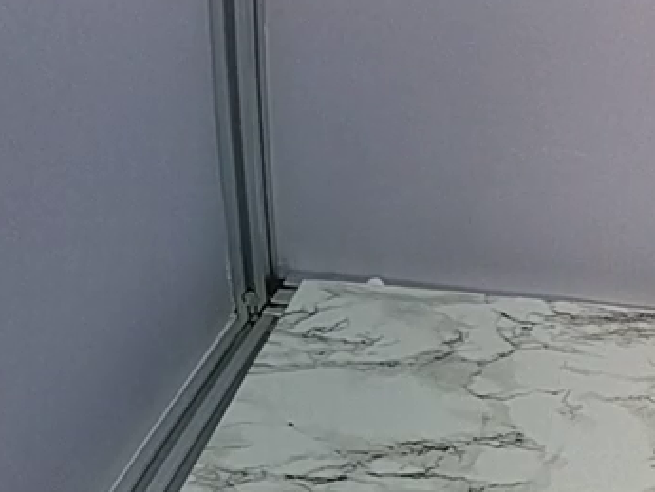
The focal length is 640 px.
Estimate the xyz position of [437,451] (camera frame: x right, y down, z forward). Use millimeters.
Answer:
(56, 104, 311)

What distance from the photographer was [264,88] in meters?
0.48

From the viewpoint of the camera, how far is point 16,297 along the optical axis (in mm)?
275

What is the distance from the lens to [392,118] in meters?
0.47

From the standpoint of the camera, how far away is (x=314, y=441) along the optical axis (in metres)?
0.32

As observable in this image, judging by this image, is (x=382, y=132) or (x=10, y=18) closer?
(x=10, y=18)

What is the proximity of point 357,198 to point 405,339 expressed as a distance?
0.13 m

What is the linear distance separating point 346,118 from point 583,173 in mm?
180

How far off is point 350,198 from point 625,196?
210mm

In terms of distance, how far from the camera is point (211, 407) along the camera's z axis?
36.1 centimetres

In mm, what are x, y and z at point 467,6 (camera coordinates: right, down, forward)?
(94, -168, 419)

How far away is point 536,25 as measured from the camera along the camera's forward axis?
1.344ft

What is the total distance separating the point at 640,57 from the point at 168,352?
15.01 inches

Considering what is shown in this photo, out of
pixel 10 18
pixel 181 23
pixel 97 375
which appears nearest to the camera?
pixel 10 18

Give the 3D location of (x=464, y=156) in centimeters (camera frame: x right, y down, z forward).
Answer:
(9.9, -6.6, 46.1)

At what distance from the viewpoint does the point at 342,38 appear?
45.3 cm

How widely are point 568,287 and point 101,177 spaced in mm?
347

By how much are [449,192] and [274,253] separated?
0.508 feet

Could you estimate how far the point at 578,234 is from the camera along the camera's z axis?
45.7 cm

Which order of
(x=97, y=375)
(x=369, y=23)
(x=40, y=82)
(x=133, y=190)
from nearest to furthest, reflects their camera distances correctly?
(x=40, y=82)
(x=97, y=375)
(x=133, y=190)
(x=369, y=23)

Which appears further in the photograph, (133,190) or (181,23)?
(181,23)

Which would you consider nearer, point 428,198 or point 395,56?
point 395,56

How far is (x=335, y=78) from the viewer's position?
467mm
